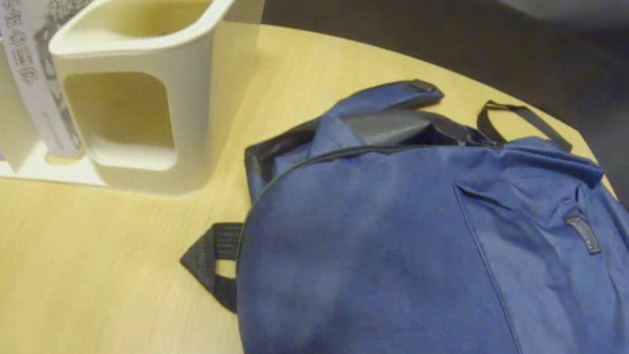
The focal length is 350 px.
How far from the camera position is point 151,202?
0.922ft

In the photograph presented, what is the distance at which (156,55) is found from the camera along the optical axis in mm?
175

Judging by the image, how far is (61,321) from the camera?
7.52 inches

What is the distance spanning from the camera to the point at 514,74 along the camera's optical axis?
519mm

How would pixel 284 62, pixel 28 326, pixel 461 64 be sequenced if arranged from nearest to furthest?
pixel 28 326, pixel 284 62, pixel 461 64

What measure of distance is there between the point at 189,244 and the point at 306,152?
12.5 cm

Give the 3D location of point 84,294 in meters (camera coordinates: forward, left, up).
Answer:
(0.211, 0.180, -0.090)

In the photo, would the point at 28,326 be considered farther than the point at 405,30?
No

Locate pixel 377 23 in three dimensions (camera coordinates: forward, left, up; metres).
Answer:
(0.515, -0.100, 0.294)

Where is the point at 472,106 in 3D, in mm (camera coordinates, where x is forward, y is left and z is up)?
(483, -233, 136)

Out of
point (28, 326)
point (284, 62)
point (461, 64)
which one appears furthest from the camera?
point (461, 64)

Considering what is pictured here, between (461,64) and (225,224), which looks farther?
(461,64)

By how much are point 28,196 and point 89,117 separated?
5.29 inches

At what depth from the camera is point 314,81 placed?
44.0 centimetres

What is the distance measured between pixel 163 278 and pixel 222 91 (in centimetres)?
17.5

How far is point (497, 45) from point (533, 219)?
1.223 ft

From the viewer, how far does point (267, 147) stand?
0.902 ft

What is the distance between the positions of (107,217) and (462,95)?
1.667ft

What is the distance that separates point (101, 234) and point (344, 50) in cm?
44.8

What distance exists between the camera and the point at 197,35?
7.09 inches

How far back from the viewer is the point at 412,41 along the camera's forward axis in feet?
1.732

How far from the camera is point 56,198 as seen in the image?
27.0 cm

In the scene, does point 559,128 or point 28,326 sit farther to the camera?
point 559,128
